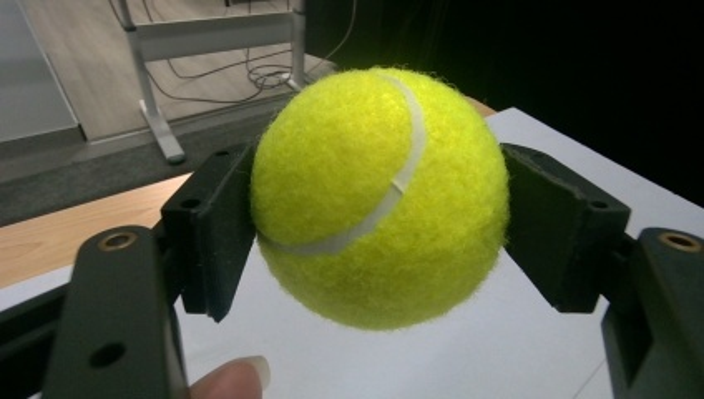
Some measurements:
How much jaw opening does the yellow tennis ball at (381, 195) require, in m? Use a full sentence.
For the yellow tennis ball at (381, 195), the width is 0.068 m.
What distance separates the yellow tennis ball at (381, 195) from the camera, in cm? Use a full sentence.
The estimated depth of the yellow tennis ball at (381, 195) from the camera is 7.9 cm.
